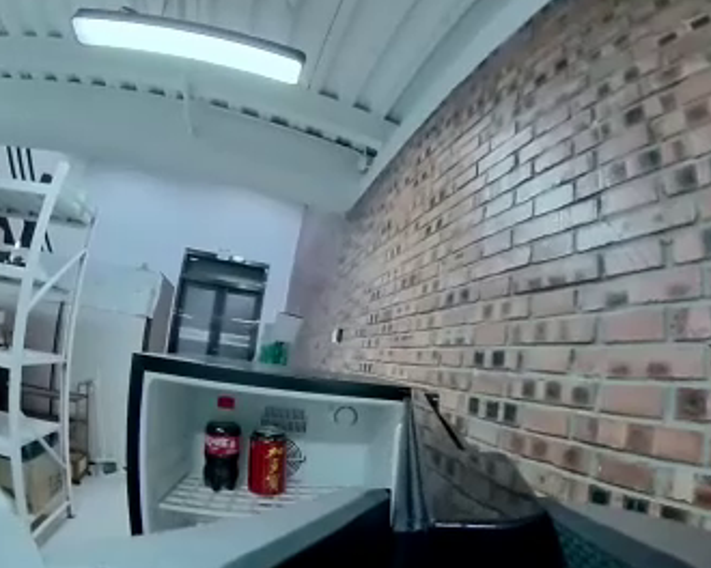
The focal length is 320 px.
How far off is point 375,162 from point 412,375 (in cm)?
170.0

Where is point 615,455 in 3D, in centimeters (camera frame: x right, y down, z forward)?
(40.1, 27.3, 36.0)

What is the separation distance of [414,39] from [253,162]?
1.43m

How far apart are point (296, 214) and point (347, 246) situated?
304.1 centimetres

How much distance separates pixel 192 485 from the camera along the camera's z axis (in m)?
0.51

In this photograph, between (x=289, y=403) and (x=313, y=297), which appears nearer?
(x=289, y=403)

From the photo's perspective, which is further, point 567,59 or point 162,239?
point 162,239

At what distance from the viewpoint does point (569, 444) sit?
1.480 ft

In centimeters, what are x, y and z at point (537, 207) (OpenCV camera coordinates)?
(41.6, -19.5, 68.5)

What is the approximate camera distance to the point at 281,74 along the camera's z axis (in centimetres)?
151.3

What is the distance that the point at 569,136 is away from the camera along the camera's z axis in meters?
0.62

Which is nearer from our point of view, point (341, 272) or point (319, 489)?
point (319, 489)

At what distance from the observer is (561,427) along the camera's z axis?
18.88 inches

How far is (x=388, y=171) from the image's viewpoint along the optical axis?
196.8cm

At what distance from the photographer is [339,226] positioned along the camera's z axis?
3065 mm

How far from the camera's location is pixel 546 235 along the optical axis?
0.64 meters

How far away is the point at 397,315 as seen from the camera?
4.453 feet

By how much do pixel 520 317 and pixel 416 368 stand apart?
1.665 feet

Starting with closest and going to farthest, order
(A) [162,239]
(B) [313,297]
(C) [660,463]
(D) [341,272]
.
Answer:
(C) [660,463]
(D) [341,272]
(B) [313,297]
(A) [162,239]

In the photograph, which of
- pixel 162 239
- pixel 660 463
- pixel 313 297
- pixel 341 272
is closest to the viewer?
pixel 660 463

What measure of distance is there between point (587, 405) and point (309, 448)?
547 millimetres

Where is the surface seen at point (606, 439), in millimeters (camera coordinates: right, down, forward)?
(398, 254, 383)

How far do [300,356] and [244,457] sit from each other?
134.61 inches
